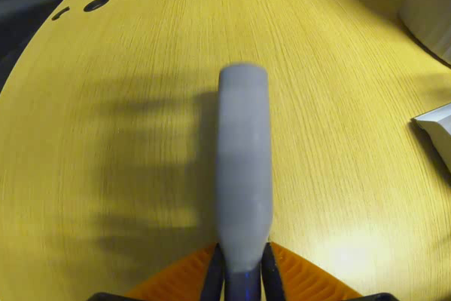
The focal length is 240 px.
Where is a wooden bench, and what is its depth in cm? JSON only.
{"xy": [124, 164], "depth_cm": 21.1}
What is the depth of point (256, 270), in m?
0.117
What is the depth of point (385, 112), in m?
0.239
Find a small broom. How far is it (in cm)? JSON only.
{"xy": [242, 164], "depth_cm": 14.2}
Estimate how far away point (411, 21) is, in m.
0.285
